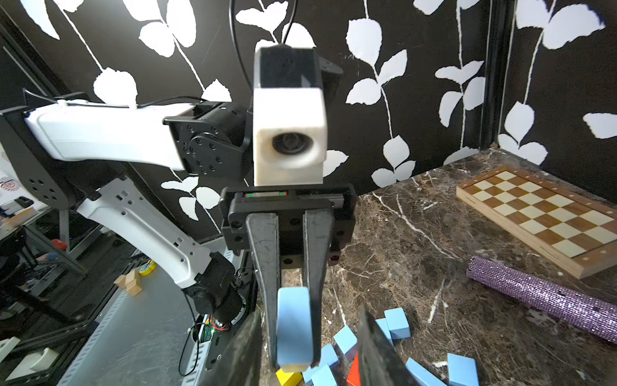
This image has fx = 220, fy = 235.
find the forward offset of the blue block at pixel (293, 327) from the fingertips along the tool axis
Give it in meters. 0.006 meters or so.
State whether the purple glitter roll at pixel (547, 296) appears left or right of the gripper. Right.
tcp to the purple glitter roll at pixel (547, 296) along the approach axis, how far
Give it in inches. Approximately 5.7 inches.
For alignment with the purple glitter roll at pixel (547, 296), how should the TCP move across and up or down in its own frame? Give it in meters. Move 0.324 meters to the right and 0.152 meters down.
